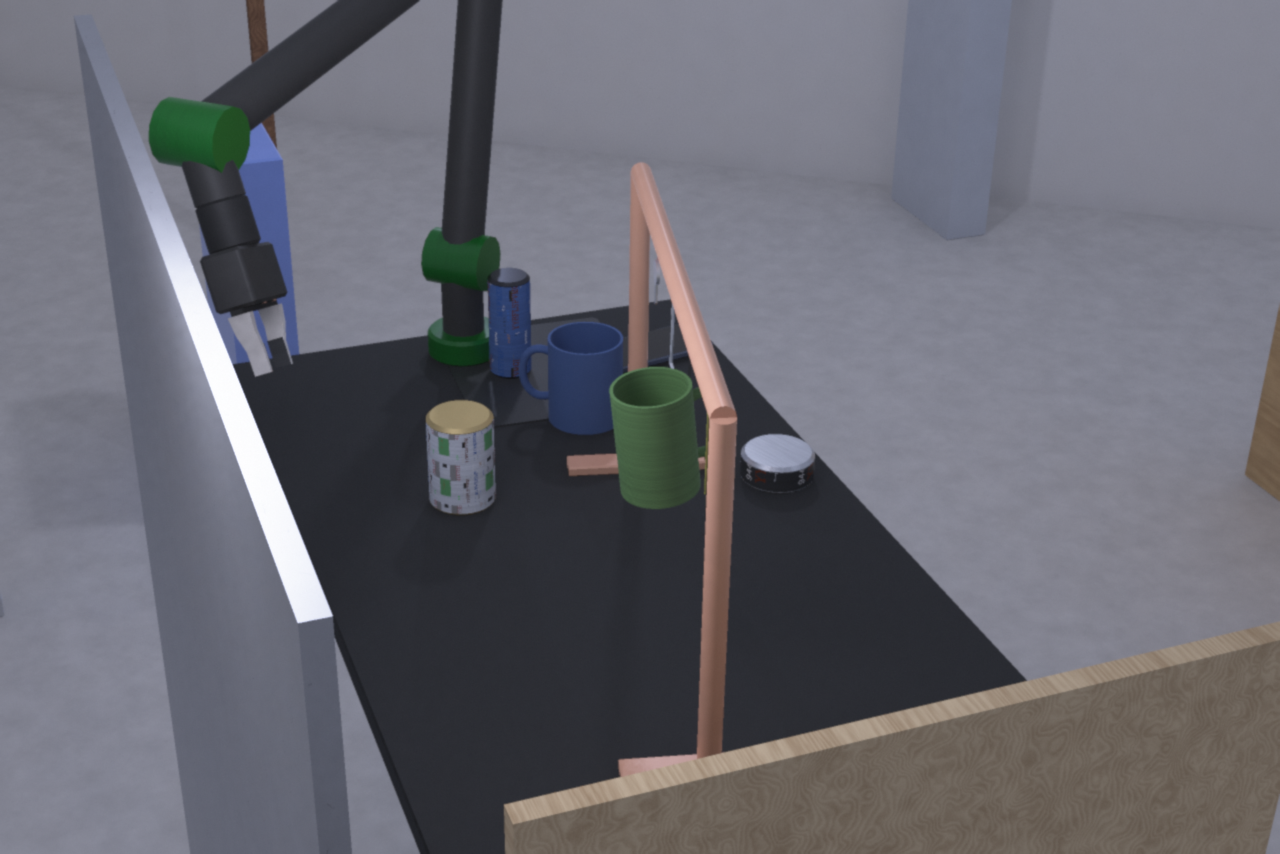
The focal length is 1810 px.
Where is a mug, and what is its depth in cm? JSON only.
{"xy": [578, 375], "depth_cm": 212.9}
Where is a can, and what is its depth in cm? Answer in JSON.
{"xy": [777, 464], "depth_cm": 204.6}
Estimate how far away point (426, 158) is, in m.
5.399
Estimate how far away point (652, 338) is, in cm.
238.1
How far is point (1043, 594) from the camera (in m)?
3.413
